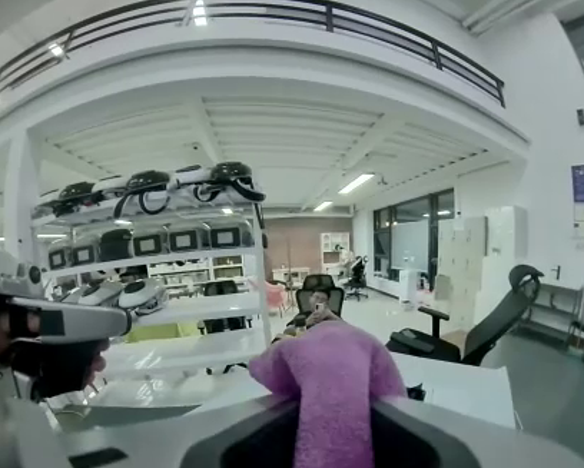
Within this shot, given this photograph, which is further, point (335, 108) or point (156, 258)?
point (335, 108)

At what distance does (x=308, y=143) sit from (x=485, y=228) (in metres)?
2.74

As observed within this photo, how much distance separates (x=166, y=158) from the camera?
3125mm

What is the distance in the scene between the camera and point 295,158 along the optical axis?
3.59 meters

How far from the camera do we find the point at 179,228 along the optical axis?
1.65m

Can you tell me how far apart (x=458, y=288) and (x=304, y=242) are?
4.12 meters

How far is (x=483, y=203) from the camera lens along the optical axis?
2.62m

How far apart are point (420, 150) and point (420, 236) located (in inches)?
86.31

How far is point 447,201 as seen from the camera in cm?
371.4

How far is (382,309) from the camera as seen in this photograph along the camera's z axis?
3.96 m

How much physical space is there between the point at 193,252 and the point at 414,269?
4482 mm

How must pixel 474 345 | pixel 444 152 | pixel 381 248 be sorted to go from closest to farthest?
pixel 474 345 → pixel 444 152 → pixel 381 248

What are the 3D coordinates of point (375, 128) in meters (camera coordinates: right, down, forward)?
(0.938, -1.309, 2.445)

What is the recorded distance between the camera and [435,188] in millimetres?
3800

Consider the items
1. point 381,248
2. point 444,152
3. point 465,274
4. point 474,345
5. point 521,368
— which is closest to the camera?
point 474,345

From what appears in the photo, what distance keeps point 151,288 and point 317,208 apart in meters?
4.65

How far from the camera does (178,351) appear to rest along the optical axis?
1618mm

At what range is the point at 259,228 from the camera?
4.925 ft

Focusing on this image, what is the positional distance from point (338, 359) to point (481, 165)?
4000 millimetres

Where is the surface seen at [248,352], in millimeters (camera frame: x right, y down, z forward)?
(-365, 883, 1497)

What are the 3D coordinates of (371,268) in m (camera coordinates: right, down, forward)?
(2.155, 0.890, 5.577)

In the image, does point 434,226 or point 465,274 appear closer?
point 465,274

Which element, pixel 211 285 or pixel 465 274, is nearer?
pixel 211 285
